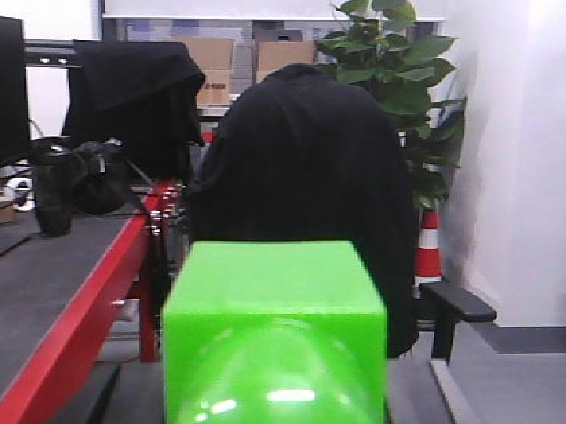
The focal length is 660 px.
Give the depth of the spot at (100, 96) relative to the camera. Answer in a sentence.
The estimated depth of the spot at (100, 96) from the camera is 191 centimetres.
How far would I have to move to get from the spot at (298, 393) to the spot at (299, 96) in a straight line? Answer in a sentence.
The real-world distance between the spot at (298, 393) and the spot at (299, 96) is approximately 159 centimetres.
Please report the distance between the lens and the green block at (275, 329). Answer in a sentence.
From the lens, the green block at (275, 329) is about 9 centimetres away.
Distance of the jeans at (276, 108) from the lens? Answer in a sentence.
This photo doesn't show any jeans.
